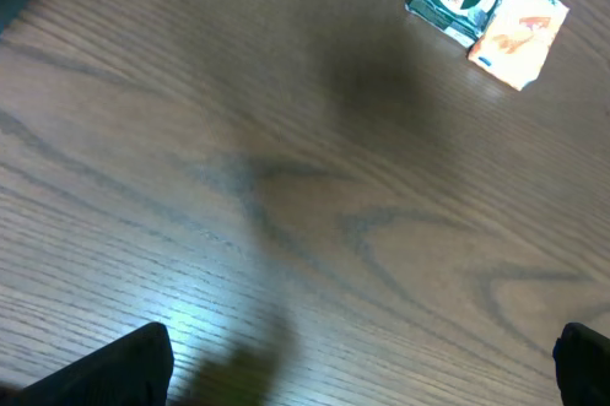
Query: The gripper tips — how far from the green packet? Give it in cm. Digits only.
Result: 27.5
